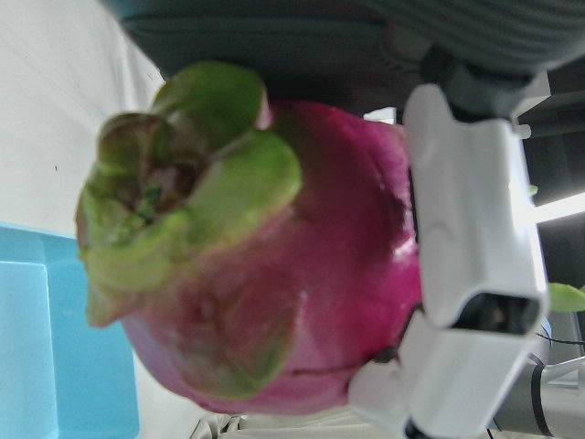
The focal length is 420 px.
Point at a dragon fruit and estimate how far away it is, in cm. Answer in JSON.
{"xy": [247, 229], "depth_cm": 8.2}
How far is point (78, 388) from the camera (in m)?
0.52
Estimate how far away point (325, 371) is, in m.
0.09
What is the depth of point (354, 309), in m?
0.09
